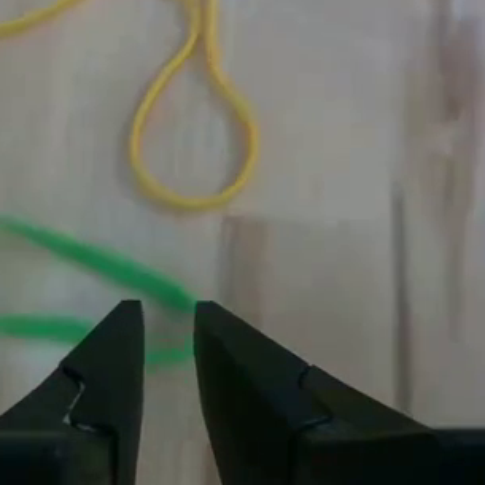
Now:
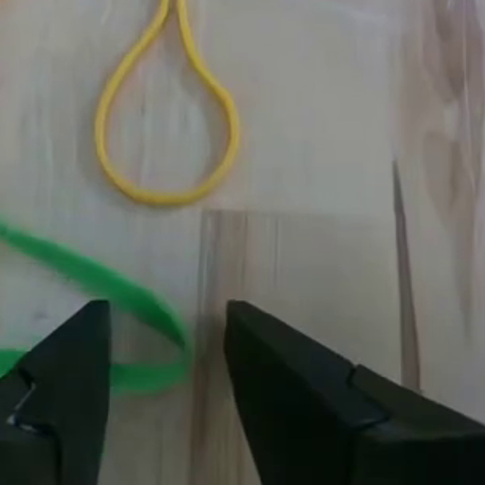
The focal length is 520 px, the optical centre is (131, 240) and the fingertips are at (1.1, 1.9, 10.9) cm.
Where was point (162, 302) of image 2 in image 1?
[187, 294]
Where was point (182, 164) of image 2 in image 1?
[207, 172]
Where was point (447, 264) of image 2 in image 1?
[437, 267]
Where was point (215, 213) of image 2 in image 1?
[234, 219]
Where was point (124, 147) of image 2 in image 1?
[157, 157]
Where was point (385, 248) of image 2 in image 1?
[381, 253]
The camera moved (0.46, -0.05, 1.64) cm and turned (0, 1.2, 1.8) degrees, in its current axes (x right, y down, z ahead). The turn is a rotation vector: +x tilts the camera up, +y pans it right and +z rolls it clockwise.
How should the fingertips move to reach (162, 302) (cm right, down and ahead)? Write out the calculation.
In image 1: (187, 294)
Lens distortion: small, but the shift is too small to rely on once the turn is undone
Depth by eye ≈ 11.1 cm
Right of the camera = (x − centre x) × depth ÷ focal length = (162 − 131) × 11.1 ÷ 520 = 0.7 cm
Down from the camera = (y − centre y) × depth ÷ focal length = (302 − 240) × 11.1 ÷ 520 = 1.3 cm
From the fingertips = (right, down, depth) − fingertips = (0.7, 1.3, 11.1) − (1.1, 1.9, 10.9) = (-0.4, -0.6, 0.2) cm
Would closing now pinch that exact spot? yes
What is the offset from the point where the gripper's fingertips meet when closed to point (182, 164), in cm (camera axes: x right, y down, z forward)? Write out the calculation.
In image 1: (207, 172)
Lens distortion: small
Without the rotation = (207, 172) rotated by (0, -1.2, -1.8) degrees = (194, 170)
Shift in x = 194 − 182 = 12 px
Pixels from centre = 194 − 131 = 63 px
Depth = (focal length × move right − pixels from centre × move ahead) ÷ shift = (520 × 0.46 − 63 × 1.64) ÷ 12 = (239.2 − 103.32) ÷ 12 = 135.88 ÷ 12 = 11.3 cm
Right of the camera = (x − centre x) × depth ÷ focal length = (182 − 131) × 11.3 ÷ 520 = 1.1 cm
Down from the camera = (y − centre y) × depth ÷ focal length = (164 − 240) × 11.3 ÷ 520 = -1.7 cm
From the fingertips = (right, down, depth) − fingertips = (1.1, -1.7, 11.3) − (1.1, 1.9, 10.9) = (0.0, -3.6, 0.4) cm
Would closing now pinch that exact spot? no
